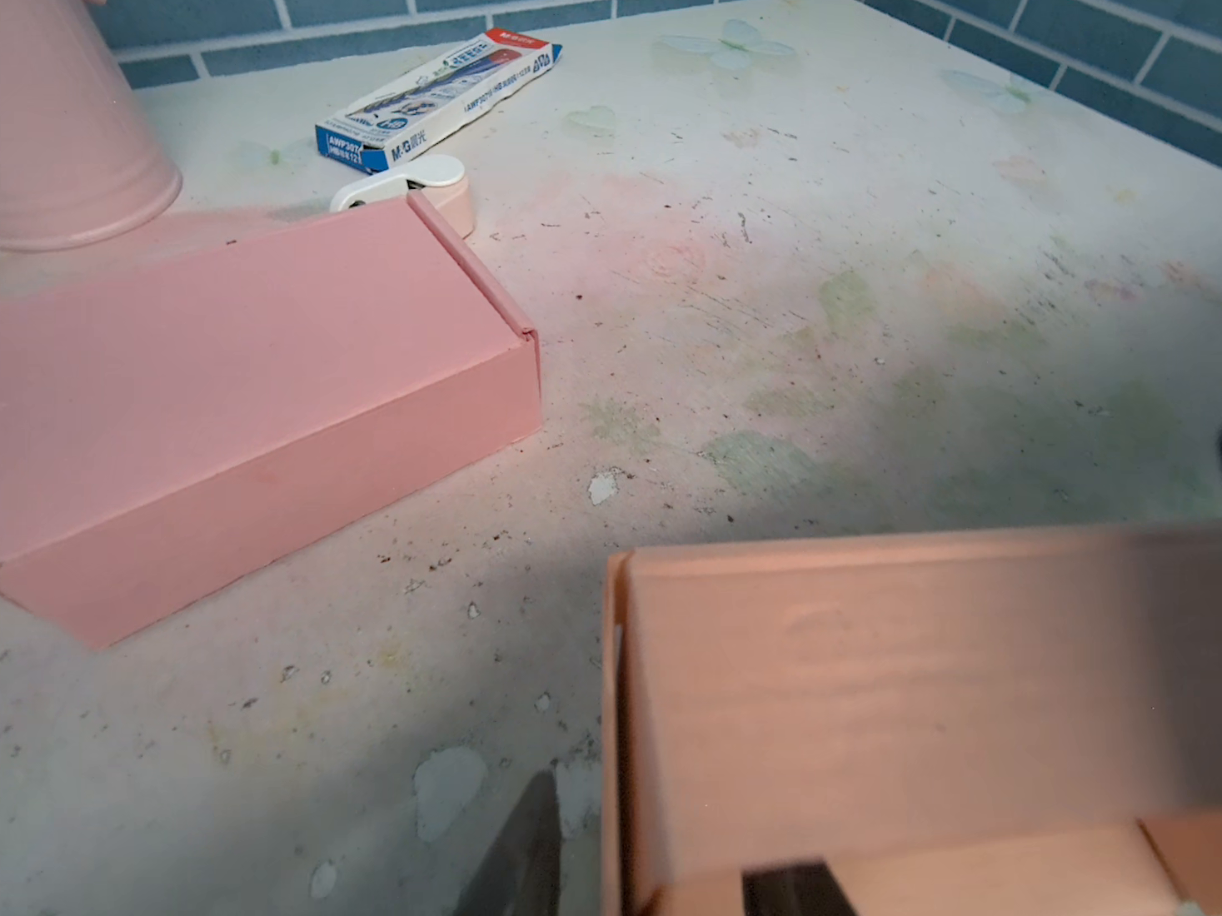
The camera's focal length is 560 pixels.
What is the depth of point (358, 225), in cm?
22.1
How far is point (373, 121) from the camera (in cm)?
33.1
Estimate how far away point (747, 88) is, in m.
0.440
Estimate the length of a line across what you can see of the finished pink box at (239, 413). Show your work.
Real size ≈ 11.0 cm
Endpoints: (199, 252), (276, 558)
Size in the image = √((276 − 199)² + (558 − 252)²) = 316 px
